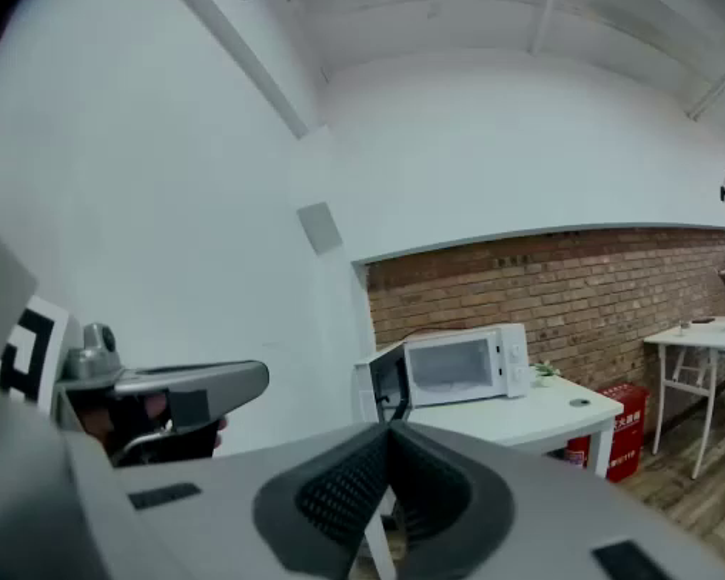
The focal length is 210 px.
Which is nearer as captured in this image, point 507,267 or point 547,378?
point 547,378

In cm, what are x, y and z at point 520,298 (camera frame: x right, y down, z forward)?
(80.9, 2.7, 93.3)

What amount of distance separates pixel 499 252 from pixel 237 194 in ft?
3.93

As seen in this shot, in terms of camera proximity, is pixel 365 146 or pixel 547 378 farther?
pixel 365 146

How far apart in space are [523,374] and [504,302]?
507 millimetres

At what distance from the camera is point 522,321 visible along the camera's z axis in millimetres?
913

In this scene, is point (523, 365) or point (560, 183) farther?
point (560, 183)

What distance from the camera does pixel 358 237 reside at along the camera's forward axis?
3.570 ft

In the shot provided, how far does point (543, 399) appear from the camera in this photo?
48.7 cm

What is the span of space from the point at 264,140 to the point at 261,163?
0.14 metres

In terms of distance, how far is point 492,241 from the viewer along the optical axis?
1.02 m

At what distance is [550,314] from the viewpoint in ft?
2.84

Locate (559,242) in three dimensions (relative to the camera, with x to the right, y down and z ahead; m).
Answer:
(1.064, -0.293, 0.900)

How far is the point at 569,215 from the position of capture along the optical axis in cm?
77.3

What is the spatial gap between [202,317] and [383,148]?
1.18 metres

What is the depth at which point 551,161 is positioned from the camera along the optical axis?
81.6 cm

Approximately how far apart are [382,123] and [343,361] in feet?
4.52

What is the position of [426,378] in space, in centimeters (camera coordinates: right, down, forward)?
(30.3, 42.1, 93.8)

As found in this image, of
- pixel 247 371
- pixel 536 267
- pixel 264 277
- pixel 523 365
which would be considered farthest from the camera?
pixel 536 267

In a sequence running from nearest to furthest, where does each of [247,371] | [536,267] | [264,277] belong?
[247,371], [264,277], [536,267]

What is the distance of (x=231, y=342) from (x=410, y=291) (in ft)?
2.82

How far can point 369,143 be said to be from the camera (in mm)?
1154

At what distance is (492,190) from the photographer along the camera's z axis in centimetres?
90.5
